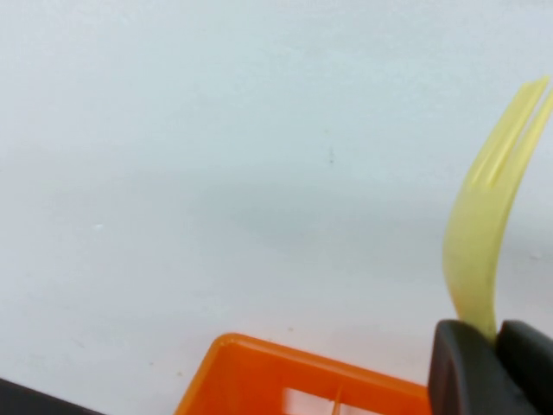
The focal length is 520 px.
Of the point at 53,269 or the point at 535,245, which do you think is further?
the point at 53,269

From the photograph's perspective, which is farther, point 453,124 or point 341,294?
point 341,294

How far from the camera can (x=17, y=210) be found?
0.28 metres

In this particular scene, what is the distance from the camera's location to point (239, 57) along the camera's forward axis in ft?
0.62

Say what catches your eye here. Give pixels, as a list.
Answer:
- fork [484, 251]

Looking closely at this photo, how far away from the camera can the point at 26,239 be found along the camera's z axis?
0.936 feet

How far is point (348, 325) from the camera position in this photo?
24.5cm

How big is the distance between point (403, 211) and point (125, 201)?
0.13 meters

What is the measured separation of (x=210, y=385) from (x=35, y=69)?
0.552 ft

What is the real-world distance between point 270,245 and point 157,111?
0.242 feet

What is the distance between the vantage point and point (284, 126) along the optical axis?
197 millimetres

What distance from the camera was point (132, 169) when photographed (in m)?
0.23

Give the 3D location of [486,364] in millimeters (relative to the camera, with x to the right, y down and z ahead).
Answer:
(38, 26, 94)

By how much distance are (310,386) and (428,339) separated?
0.07 meters

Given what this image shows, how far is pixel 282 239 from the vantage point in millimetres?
227

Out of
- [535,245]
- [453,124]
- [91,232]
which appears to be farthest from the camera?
[91,232]

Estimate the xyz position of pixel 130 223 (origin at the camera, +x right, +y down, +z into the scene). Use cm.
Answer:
(-6.9, 0.2, 25.2)

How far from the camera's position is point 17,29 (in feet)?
0.71
